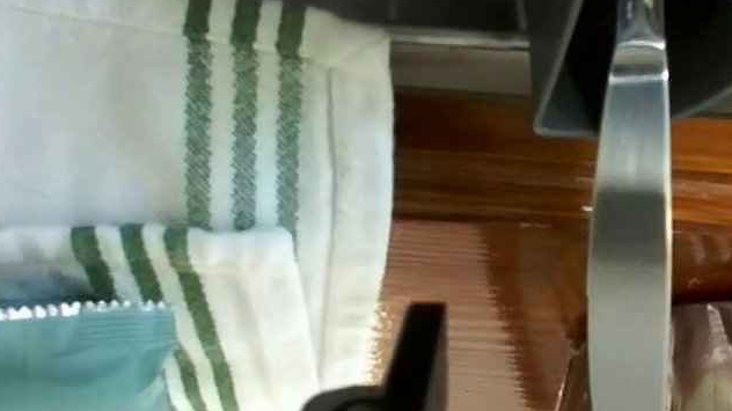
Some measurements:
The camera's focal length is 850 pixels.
the knife located at (629, 285) depth value ... 0.207 metres.
the spot at pixel (125, 255) depth ... 0.242 metres.
range delta the spot at pixel (507, 262) minus the spot at pixel (292, 78) ... 0.037 metres.
the spot at pixel (468, 308) to the knife located at (629, 285) dist ... 0.094 metres.
the spot at pixel (229, 360) depth value ... 0.291 metres.
